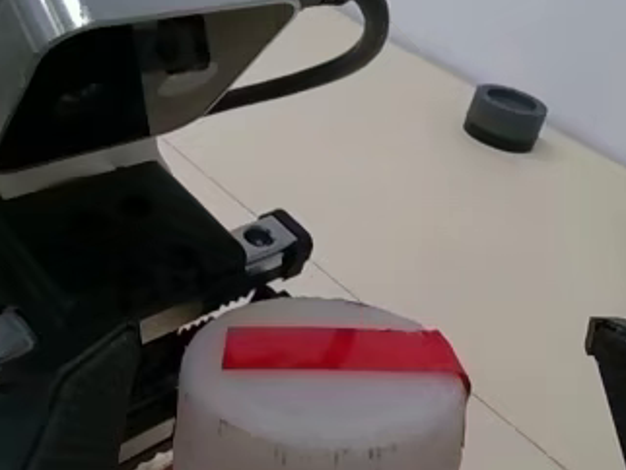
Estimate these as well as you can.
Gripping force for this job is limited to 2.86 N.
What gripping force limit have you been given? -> My gripping force limit is 2.86 N.
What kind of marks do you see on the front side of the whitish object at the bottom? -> It has small dark smudges and streaks.
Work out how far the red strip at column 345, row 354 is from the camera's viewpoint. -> It's about 10.8 centimeters away.
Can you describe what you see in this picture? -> A whitish block with a red strip across its top sits close to my camera beside dark gripper hardware, with a short dark grey cylinder farther back on a cream surface.
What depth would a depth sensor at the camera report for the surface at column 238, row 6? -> Estimated at 10.0 centimeters.
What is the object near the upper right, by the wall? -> A short dark grey cylinder
